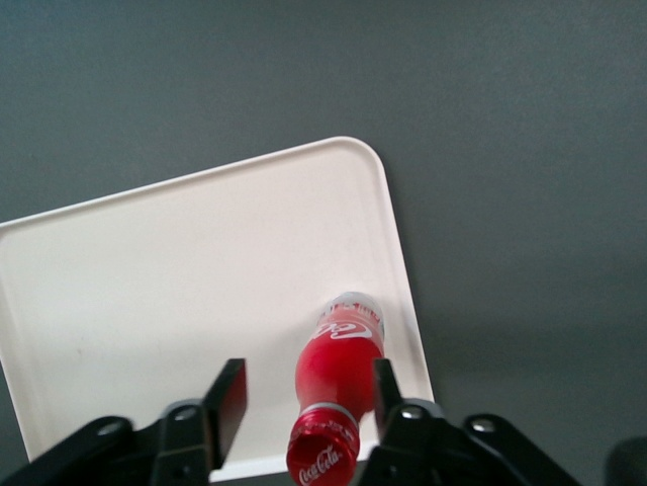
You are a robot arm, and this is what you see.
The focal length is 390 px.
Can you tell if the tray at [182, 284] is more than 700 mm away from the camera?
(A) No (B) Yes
(A)
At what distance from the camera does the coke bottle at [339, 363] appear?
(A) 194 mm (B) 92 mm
(A)
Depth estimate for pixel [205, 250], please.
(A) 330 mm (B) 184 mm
(A)
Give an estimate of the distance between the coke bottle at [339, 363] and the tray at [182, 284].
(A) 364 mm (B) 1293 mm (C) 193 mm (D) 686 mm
(C)
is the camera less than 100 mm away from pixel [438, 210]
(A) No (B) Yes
(A)
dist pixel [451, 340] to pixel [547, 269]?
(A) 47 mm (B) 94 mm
(B)
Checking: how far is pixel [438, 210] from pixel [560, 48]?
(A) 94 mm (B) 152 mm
(B)
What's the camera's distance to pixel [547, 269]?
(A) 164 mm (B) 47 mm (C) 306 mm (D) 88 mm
(C)
